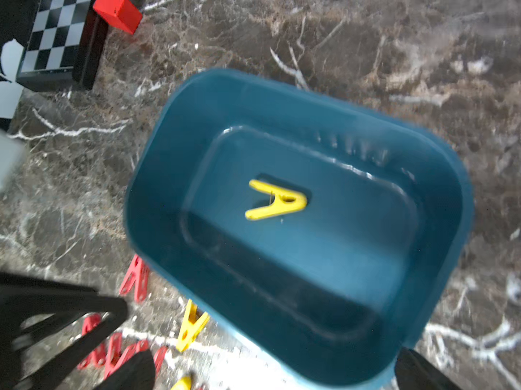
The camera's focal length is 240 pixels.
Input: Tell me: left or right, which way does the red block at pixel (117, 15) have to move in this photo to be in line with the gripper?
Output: right
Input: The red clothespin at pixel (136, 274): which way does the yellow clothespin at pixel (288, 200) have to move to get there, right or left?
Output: left
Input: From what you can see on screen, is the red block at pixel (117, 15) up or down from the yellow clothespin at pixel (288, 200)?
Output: up
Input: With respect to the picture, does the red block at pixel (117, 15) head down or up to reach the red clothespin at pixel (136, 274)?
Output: down
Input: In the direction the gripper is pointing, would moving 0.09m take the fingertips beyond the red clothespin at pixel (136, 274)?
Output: no
